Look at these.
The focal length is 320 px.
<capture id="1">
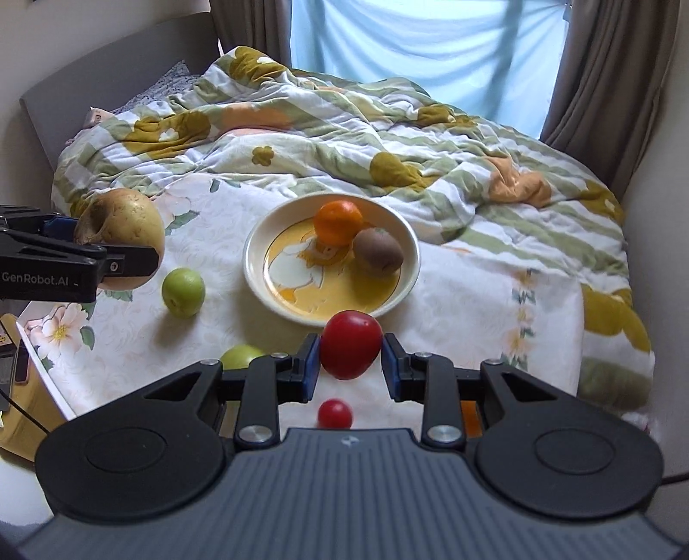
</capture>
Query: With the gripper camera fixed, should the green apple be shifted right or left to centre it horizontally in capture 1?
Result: right
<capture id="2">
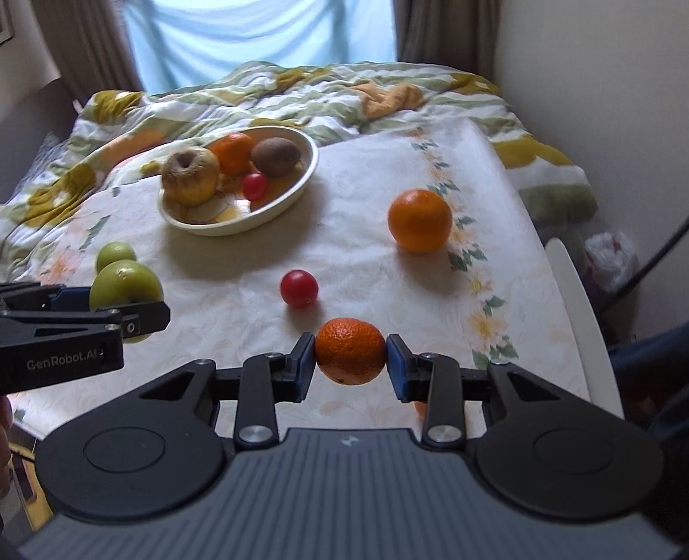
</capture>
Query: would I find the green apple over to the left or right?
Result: left
